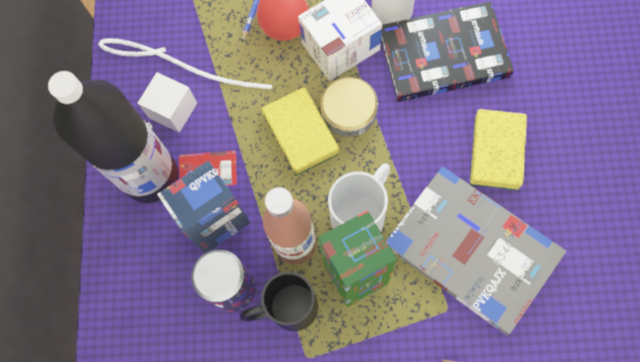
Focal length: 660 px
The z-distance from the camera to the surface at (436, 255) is 0.923 m.
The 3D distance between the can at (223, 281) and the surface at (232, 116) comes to 0.298 m.
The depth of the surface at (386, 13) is 1.023 m.
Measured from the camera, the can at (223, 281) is 0.826 m away.
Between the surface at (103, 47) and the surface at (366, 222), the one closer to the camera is the surface at (366, 222).
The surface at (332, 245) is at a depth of 0.756 m.
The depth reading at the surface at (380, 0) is 1.001 m.
